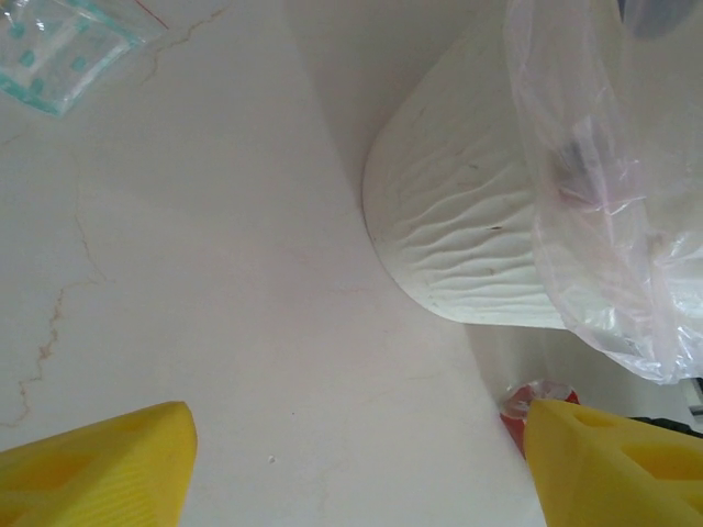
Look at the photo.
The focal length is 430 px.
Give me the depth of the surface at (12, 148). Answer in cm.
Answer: 27.8 centimetres.
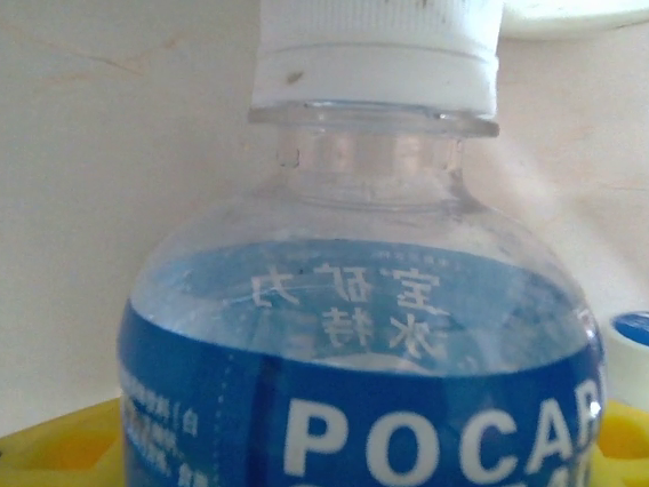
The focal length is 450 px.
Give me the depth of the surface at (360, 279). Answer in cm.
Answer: 6.2 centimetres.
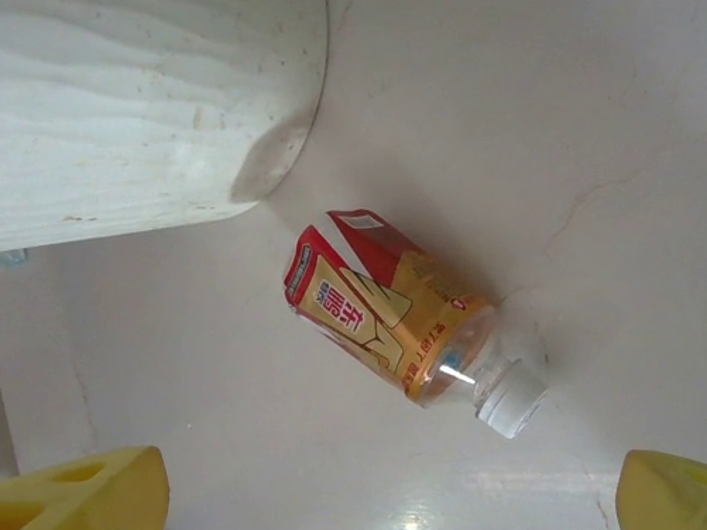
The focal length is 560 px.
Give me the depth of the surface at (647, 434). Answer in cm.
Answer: 23.2 centimetres.
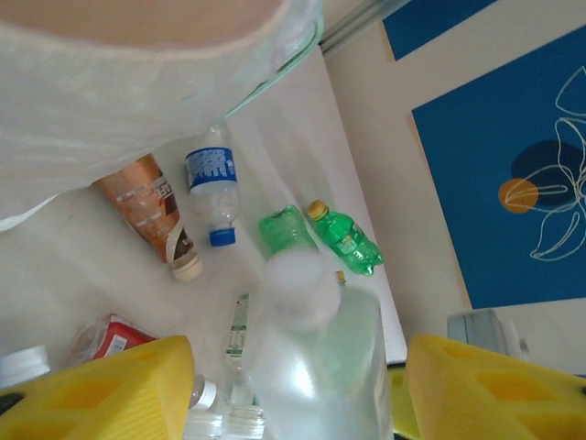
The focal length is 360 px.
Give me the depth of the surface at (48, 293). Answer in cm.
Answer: 31.0 centimetres.
